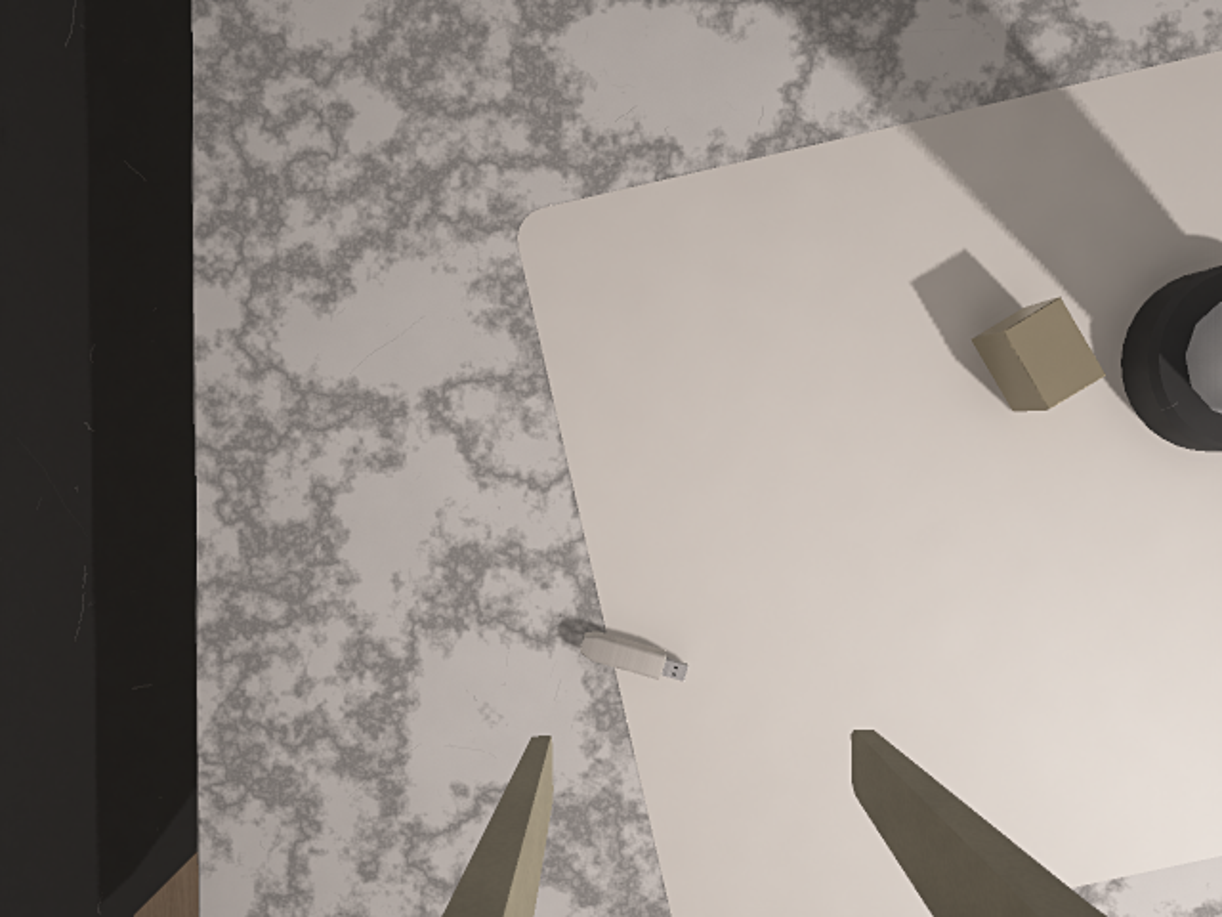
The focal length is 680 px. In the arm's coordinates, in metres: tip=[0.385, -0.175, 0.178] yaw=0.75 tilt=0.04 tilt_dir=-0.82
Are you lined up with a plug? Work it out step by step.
Plug: at (631, 656)
Where the gripper would land: (652, 574)
Gap right in the picture ≈ -0.012 m
Gap up in the picture ≈ -0.038 m
Picture right, in the arm's axes = (cos(yaw), sin(yaw)) = (cos(0.75), sin(0.75)) = (0.732, 0.682)
Picture up, in the arm's axes = (-sin(yaw), cos(yaw)) = (-0.682, 0.732)
Move = gap right * picture right + gap up * picture up = -0.012 * (0.732, 0.682) + (-0.038) * (-0.682, 0.732) = (0.017, -0.036) m
Target = tip + move = (0.385, -0.175) + (0.017, -0.036) = (0.402, -0.211) m
Length of the move = sqrt(0.017^2 + (-0.036)^2) = 0.040 m
Lined up (within 0.02 m)? 0.040 >= 0.02, so no
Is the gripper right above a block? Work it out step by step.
Block: at (1037, 356)
Where the gripper would land: (652, 574)
Gap right in the picture ≈ 0.178 m
Gap up in the picture ≈ 0.103 m
Picture right, in the arm's axes = (cos(yaw), sin(yaw)) = (cos(0.75), sin(0.75)) = (0.732, 0.682)
Picture up, in the arm's axes = (-sin(yaw), cos(yaw)) = (-0.682, 0.732)
Move = gap right * picture right + gap up * picture up = 0.178 * (0.732, 0.682) + 0.103 * (-0.682, 0.732) = (0.060, 0.197) m
Target = tip + move = (0.385, -0.175) + (0.060, 0.197) = (0.445, 0.022) m
Length of the move = sqrt(0.060^2 + 0.197^2) = 0.206 m
Lined up (within 0.02 m)? 0.206 >= 0.02, so no
